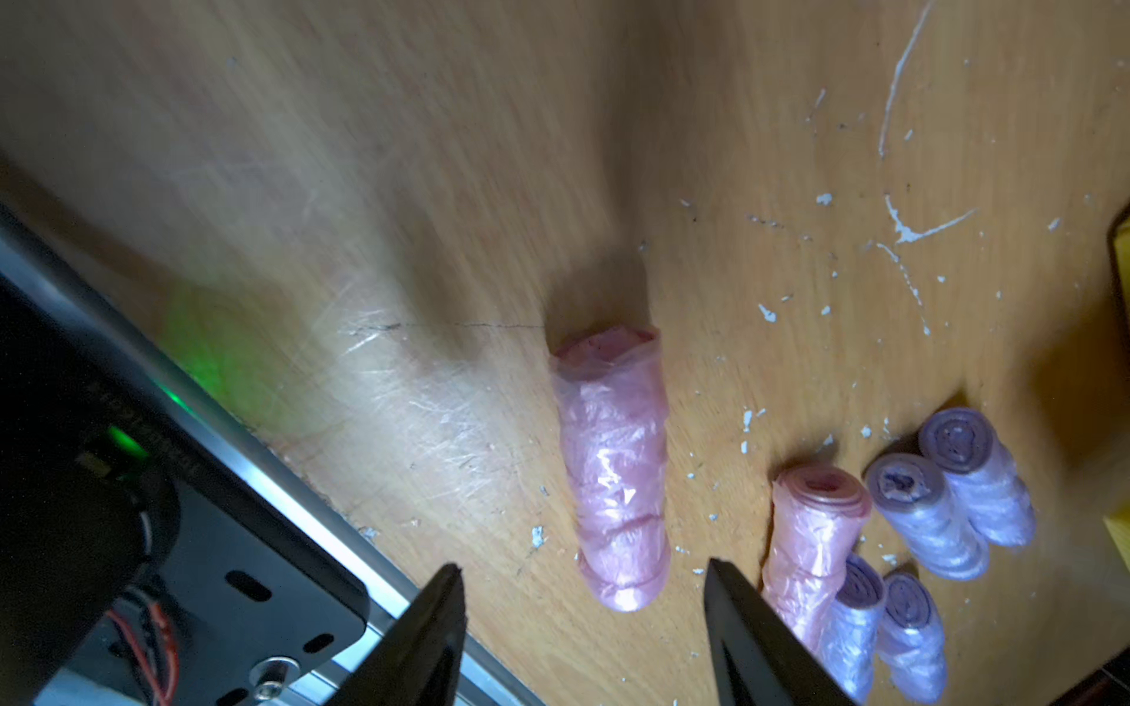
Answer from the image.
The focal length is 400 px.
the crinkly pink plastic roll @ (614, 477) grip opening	37 mm.
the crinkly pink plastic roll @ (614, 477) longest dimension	106 mm.
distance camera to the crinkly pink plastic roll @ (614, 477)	136 mm.
